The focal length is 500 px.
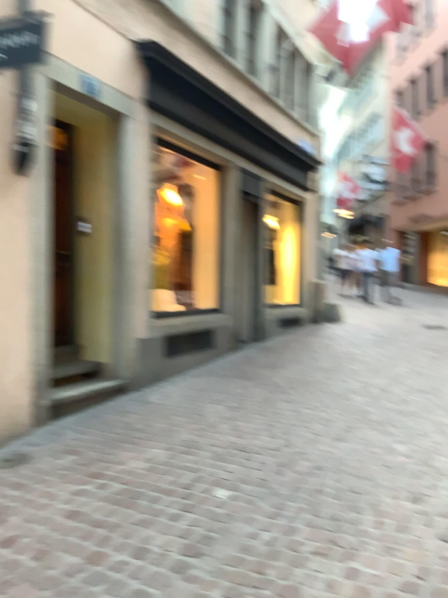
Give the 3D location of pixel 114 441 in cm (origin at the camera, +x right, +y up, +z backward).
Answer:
(-76, -104, -351)

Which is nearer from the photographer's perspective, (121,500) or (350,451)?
(121,500)

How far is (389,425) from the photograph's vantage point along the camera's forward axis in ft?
12.0

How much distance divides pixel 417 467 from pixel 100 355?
3.10 metres

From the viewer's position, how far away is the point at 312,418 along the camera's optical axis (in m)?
3.88

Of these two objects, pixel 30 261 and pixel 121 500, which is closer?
pixel 121 500

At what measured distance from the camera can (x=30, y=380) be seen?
397 centimetres

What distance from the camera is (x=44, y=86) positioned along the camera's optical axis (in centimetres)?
414

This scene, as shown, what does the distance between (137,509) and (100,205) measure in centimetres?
314

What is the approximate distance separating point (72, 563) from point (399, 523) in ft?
4.85

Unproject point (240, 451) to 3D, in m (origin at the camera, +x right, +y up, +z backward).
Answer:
(0.11, -1.04, -3.28)

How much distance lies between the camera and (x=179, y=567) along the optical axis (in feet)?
6.83

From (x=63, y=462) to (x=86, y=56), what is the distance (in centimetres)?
351

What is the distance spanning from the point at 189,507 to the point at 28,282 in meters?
2.26

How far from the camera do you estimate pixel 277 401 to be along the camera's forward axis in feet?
14.2

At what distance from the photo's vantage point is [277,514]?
97.2 inches

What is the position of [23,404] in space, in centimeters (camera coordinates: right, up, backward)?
(-155, -87, -390)

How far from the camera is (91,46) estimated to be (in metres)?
4.61

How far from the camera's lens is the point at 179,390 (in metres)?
4.82

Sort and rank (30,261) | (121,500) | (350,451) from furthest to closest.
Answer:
(30,261) > (350,451) > (121,500)

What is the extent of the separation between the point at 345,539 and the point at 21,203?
319 cm

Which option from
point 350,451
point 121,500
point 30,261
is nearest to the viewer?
point 121,500
